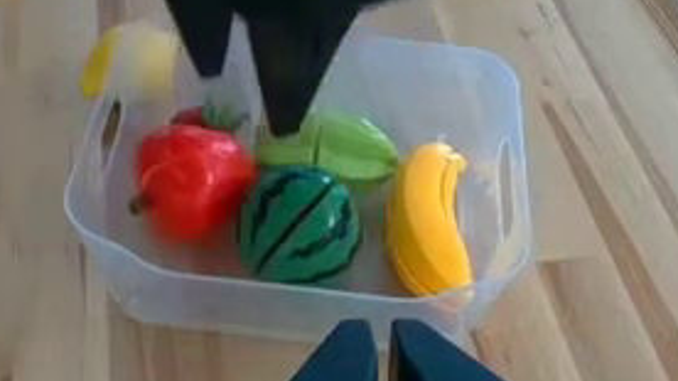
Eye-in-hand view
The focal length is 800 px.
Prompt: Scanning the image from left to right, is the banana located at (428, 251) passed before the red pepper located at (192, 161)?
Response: No.

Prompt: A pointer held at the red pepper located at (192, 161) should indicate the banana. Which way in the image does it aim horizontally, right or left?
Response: Right.

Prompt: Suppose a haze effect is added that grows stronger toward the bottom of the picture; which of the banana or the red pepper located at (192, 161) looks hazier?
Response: The banana.

